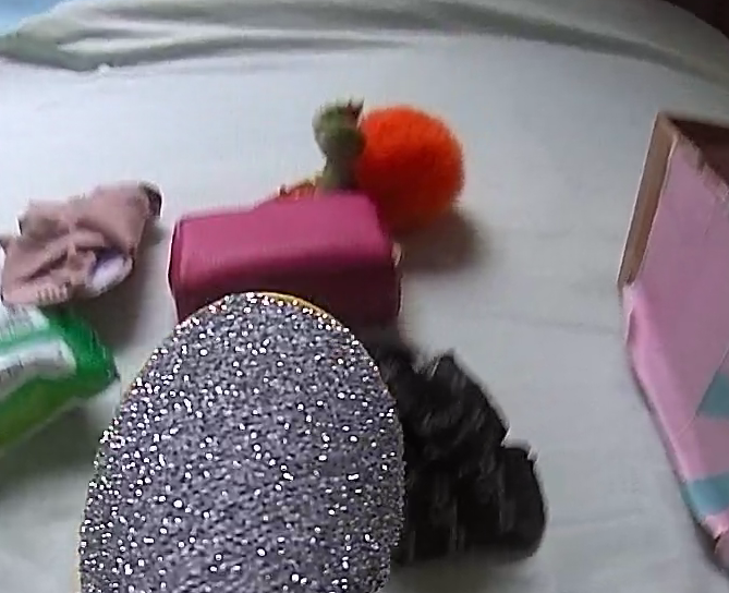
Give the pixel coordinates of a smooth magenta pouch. [280, 259]
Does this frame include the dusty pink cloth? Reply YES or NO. YES
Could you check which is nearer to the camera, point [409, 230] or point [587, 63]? Point [409, 230]
